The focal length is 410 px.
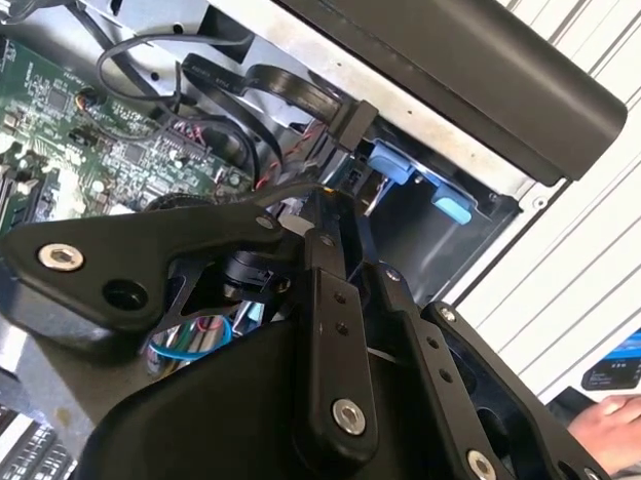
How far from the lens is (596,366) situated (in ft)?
1.770

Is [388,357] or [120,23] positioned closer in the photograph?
[388,357]

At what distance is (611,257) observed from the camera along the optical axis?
0.346 m

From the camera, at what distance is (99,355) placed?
0.067 m

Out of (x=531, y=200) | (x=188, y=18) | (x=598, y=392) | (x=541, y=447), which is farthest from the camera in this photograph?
(x=598, y=392)

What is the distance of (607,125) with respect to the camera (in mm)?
140

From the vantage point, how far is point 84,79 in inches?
11.10

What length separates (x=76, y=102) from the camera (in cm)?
27.7

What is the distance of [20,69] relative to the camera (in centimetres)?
27.4

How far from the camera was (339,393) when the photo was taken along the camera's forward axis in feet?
0.228

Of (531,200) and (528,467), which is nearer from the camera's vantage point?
(528,467)

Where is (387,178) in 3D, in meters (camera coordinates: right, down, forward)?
(0.028, -0.025, 0.166)

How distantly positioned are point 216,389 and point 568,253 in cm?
36.0

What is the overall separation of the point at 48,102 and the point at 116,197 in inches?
3.10

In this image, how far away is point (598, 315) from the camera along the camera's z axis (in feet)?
1.234

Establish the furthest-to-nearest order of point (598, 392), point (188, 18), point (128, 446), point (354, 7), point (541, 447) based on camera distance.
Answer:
1. point (598, 392)
2. point (188, 18)
3. point (354, 7)
4. point (541, 447)
5. point (128, 446)

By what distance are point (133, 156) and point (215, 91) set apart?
0.133 meters

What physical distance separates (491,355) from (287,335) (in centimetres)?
5.8

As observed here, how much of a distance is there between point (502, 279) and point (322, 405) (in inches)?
13.17

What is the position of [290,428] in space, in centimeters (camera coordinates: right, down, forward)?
(-0.5, 3.2, 6.8)

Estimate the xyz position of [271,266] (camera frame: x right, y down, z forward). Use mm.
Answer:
(-13, 7, 108)

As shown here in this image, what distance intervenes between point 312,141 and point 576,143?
116 mm

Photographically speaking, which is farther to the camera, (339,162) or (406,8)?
(339,162)
